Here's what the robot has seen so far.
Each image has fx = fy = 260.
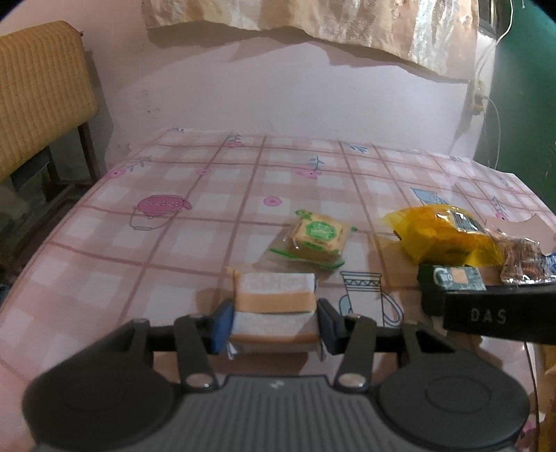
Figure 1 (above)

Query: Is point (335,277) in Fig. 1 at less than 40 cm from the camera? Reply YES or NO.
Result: YES
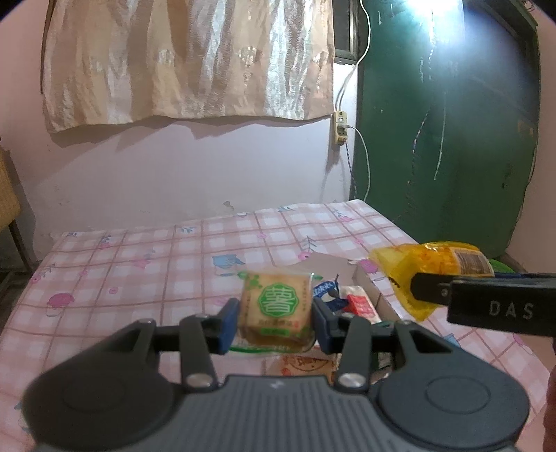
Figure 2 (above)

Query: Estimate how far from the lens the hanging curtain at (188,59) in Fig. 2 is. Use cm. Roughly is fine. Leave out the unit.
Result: 74
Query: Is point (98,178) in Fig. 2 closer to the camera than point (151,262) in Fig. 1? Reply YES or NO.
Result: NO
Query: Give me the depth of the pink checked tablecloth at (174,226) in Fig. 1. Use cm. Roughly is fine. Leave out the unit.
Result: 22
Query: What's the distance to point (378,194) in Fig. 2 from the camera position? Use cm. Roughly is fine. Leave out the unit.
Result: 106
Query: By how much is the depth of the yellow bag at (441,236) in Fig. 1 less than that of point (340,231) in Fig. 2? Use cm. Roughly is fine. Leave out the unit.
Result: 39
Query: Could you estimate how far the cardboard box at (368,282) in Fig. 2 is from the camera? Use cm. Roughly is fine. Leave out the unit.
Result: 37
